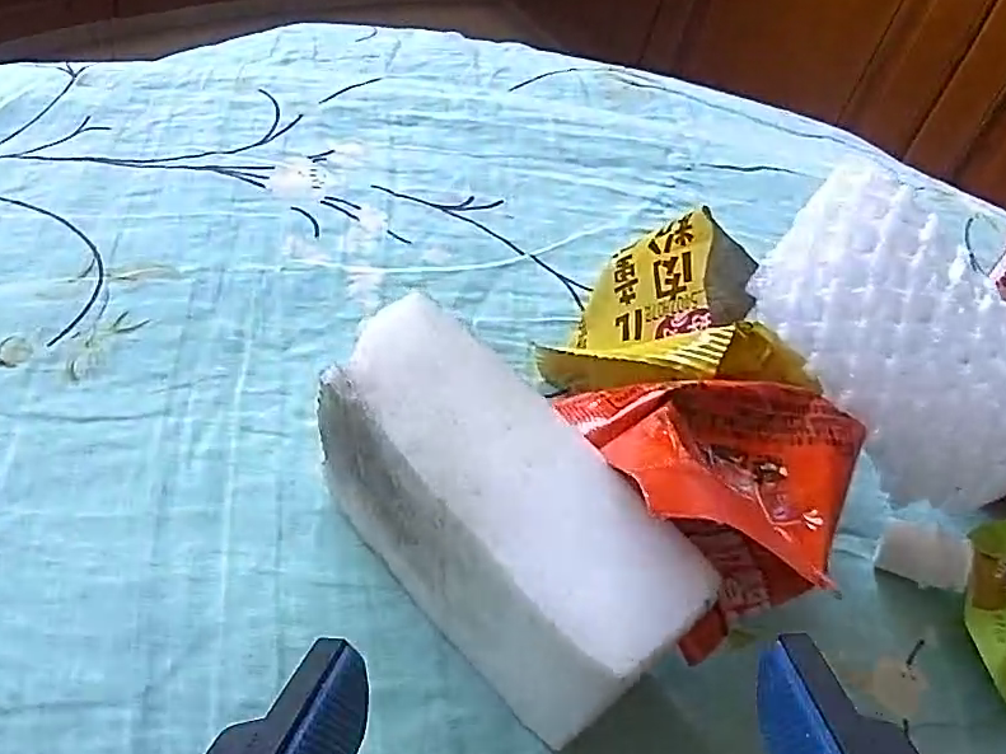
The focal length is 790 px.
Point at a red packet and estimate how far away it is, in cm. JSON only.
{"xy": [752, 466], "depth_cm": 15.6}
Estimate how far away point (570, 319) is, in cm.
22.3
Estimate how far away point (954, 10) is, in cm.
65.5
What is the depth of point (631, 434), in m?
0.14
